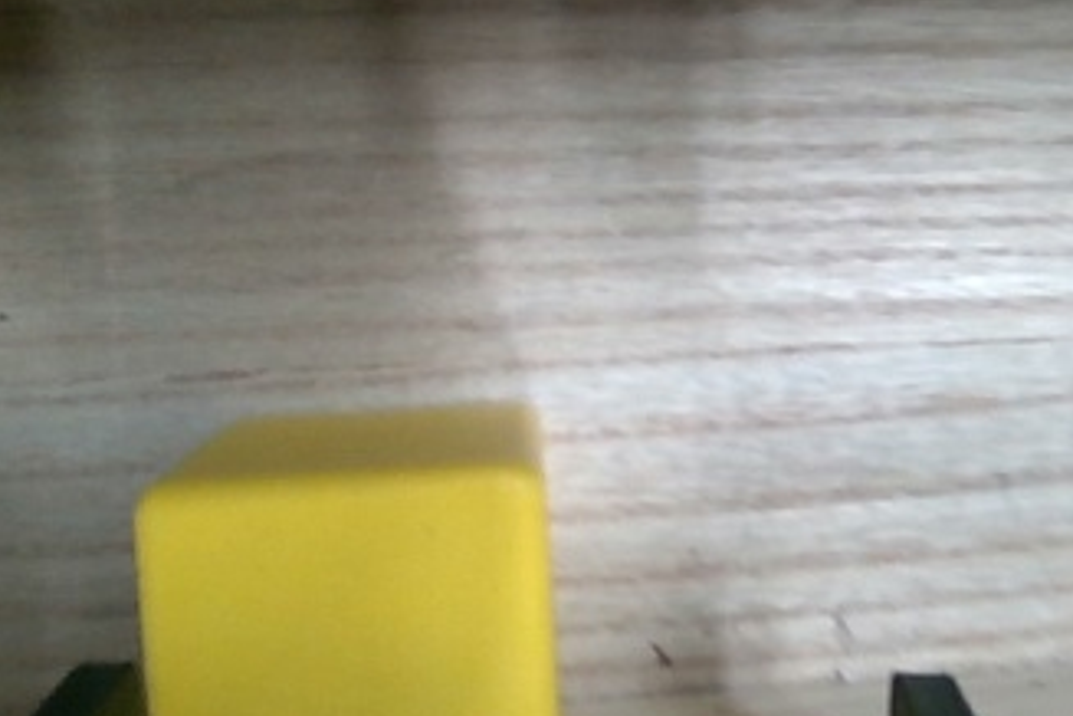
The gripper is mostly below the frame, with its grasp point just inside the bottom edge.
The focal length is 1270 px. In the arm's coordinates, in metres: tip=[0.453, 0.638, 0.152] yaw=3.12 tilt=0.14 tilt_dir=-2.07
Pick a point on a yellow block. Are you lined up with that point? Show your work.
Yellow block: at (349, 642)
Going straight down, the gripper lands at: (528, 704)
Gap right in the picture ≈ -0.020 m
Gap up in the picture ≈ 0.013 m
Picture right, in the arm's axes = (cos(yaw), sin(yaw)) = (cos(3.12), sin(3.12)) = (-1.000, 0.022)
Picture up, in the arm's axes = (-sin(yaw), cos(yaw)) = (-0.022, -1.000)
Move = gap right × picture right + gap up × picture up = -0.020 × (-1.000, 0.022) + 0.013 × (-0.022, -1.000) = (0.020, -0.013) m
Target = tip + move = (0.453, 0.638) + (0.020, -0.013) = (0.473, 0.625) m
Distance to move = √(0.020² + (-0.013)²) = 0.024 m
Lined up (within 0.02 m)? 0.024 ≥ 0.02, so no
